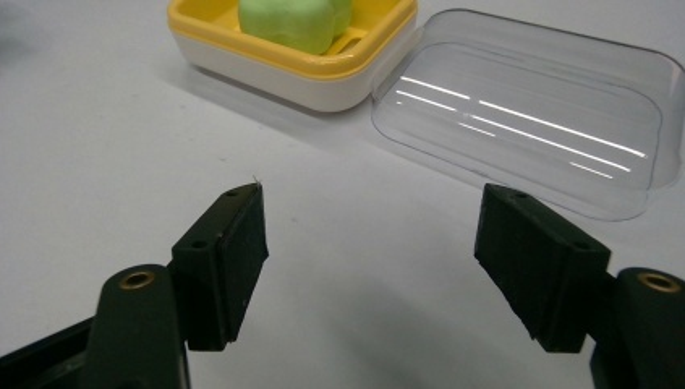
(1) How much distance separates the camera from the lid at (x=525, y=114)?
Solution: 181 millimeters
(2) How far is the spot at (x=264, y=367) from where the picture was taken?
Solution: 120 millimeters
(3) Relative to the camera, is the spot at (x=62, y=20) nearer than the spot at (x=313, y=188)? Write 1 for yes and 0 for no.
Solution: 0
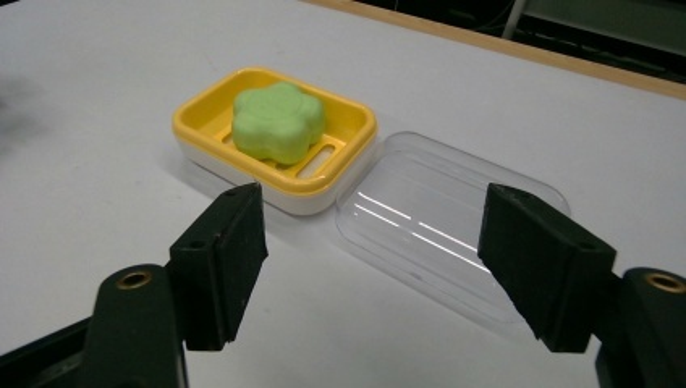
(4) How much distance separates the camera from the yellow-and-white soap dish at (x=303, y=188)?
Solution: 206 millimeters
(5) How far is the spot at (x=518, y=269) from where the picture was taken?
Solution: 83 millimeters
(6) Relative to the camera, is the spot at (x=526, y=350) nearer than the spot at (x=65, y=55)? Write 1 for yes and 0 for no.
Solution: 1
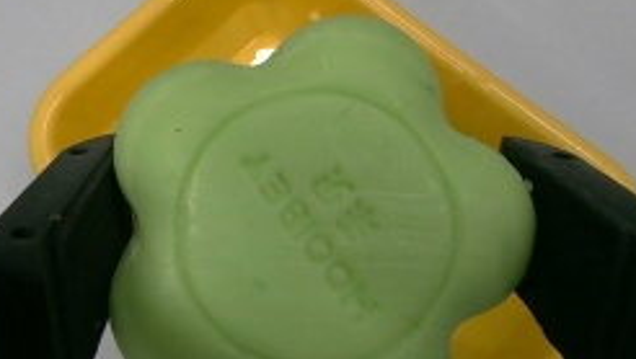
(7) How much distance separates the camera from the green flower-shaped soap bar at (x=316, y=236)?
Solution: 70 millimeters
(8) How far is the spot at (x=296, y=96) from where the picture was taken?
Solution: 71 millimeters
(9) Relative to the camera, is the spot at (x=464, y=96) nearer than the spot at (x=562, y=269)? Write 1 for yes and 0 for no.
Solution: 0
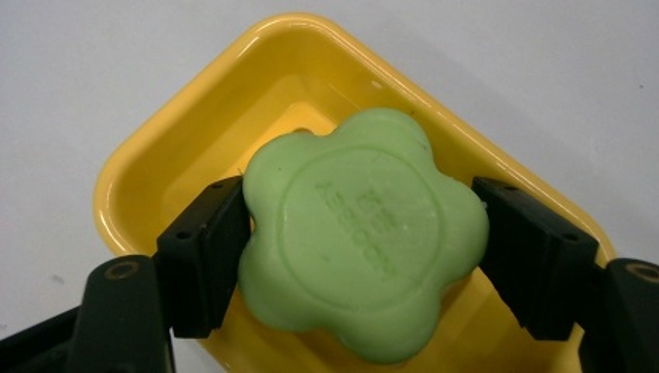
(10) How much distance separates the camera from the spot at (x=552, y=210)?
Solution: 74 millimeters
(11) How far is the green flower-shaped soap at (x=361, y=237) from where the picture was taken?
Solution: 67 millimeters
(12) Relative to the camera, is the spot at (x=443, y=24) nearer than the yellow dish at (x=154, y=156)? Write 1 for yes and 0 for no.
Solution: 0
